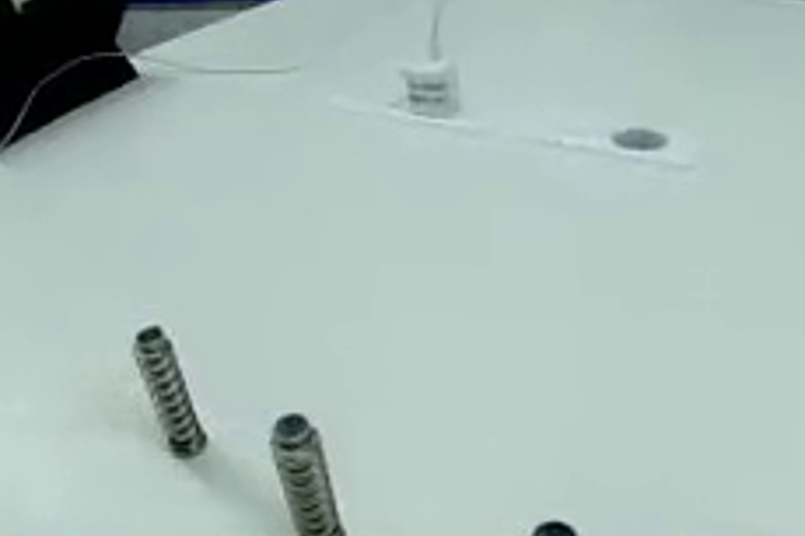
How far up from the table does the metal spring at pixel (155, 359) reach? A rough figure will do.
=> 56 mm
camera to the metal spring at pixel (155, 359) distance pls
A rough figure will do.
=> 265 mm
